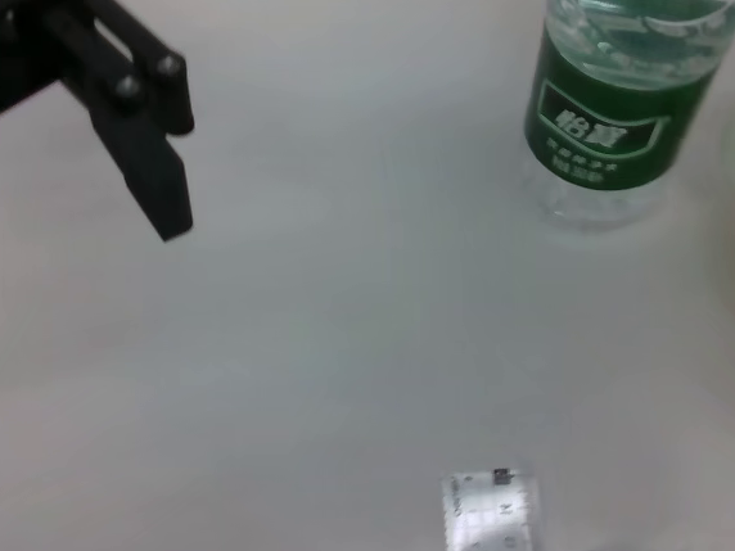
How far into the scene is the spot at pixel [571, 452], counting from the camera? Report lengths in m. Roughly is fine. The spot at pixel [571, 452] sits about 0.27 metres away.
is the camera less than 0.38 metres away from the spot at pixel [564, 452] yes
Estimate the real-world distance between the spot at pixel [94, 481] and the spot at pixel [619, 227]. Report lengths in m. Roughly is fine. Somewhere around 0.22 metres.
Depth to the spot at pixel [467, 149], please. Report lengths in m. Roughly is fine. Maybe 0.33 metres.
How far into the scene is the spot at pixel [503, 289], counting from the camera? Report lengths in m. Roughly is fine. The camera is 0.30 metres from the spot at pixel [503, 289].
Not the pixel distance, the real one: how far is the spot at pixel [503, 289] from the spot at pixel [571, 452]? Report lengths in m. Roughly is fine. Around 0.07 metres, point to point.
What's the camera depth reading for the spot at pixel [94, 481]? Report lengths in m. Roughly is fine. Looks like 0.27 metres.
